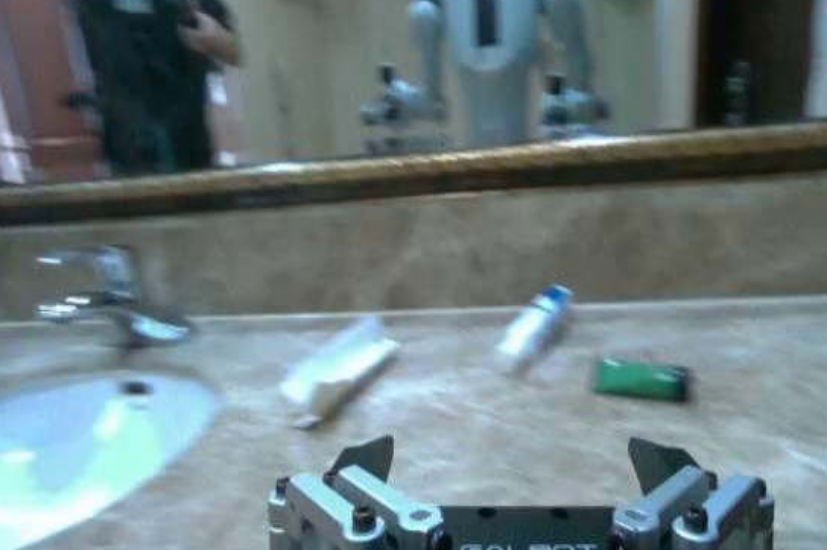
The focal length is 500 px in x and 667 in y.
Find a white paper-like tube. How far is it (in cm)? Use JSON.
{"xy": [342, 369], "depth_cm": 55.6}
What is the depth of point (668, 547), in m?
0.129
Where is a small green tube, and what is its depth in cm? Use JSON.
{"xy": [642, 379], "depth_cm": 50.5}
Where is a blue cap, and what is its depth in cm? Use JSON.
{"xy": [558, 293], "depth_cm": 63.6}
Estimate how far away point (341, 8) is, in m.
2.808
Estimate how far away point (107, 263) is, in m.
0.687
